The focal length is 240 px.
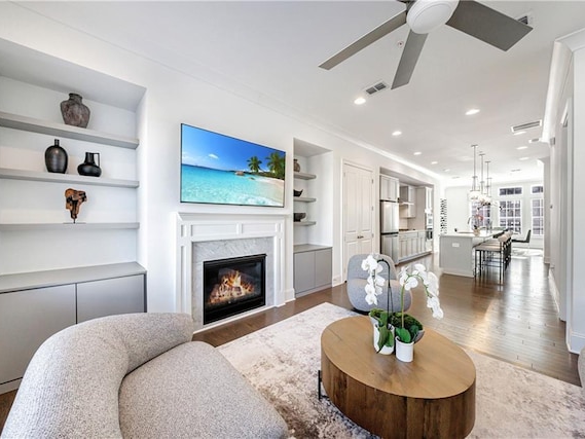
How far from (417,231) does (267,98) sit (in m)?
6.80

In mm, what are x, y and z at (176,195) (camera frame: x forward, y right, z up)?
(2717, -1301, 266)

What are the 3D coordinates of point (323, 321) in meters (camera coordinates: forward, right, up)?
(3.03, 0.38, -1.27)

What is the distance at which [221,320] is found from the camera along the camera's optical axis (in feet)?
9.86

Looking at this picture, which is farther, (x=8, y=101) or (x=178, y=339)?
(x=8, y=101)

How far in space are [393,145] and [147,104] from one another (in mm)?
4993

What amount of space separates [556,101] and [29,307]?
631 centimetres

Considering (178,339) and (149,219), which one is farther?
(149,219)

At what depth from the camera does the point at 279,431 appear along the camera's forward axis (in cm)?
100

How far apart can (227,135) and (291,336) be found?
252cm

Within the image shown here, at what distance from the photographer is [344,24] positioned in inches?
84.1

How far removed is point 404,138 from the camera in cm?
515

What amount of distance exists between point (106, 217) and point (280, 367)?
8.00 ft

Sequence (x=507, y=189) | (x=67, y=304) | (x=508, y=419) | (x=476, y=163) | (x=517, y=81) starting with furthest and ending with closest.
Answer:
(x=507, y=189), (x=476, y=163), (x=517, y=81), (x=67, y=304), (x=508, y=419)

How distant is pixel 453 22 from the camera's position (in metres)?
1.64

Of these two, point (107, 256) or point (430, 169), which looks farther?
point (430, 169)

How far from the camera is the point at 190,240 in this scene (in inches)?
107

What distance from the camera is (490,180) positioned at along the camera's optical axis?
10507 mm

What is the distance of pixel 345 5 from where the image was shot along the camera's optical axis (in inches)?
77.0

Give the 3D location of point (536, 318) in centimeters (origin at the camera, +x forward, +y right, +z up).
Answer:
(312, 312, -126)

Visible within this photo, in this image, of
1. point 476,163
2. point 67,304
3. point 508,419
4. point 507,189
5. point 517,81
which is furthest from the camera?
point 507,189

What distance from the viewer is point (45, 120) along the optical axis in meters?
2.21

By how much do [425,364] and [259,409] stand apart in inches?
39.2
